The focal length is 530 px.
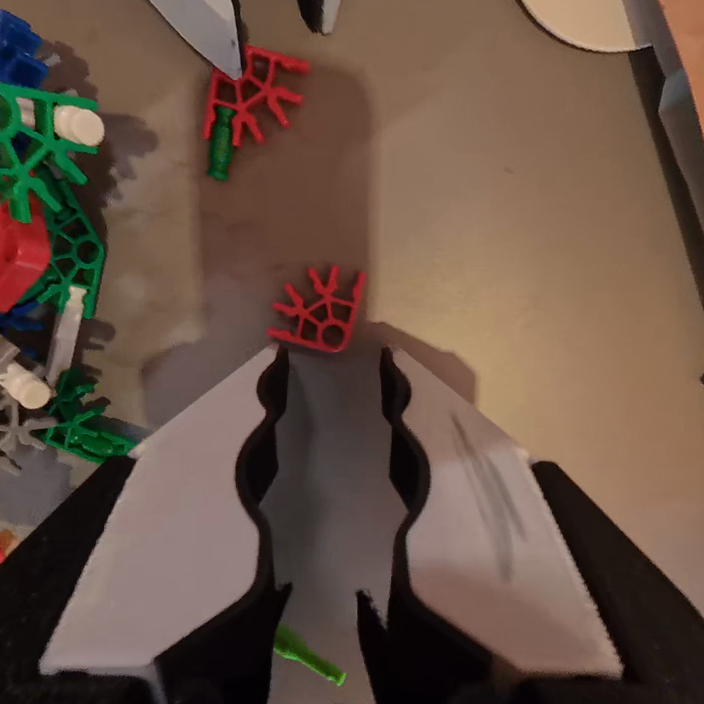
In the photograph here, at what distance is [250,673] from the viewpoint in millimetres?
162

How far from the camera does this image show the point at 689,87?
0.460ft

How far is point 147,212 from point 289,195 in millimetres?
41

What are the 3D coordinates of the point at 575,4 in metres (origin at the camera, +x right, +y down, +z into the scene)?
(0.055, -0.084, 0.144)

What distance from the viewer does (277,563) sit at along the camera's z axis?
169 millimetres

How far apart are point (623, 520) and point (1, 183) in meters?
0.18

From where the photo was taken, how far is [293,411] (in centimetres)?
16.2

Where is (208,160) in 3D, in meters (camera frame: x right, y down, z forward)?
(-0.040, -0.052, 0.154)

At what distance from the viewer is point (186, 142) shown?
0.506 ft

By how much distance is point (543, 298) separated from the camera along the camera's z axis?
0.512 feet

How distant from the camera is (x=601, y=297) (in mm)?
155

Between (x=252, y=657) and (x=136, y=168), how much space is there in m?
0.14

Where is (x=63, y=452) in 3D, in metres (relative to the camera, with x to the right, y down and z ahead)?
(-0.093, 0.033, 0.166)

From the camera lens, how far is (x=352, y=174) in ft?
0.50

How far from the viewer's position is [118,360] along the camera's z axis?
0.16 m
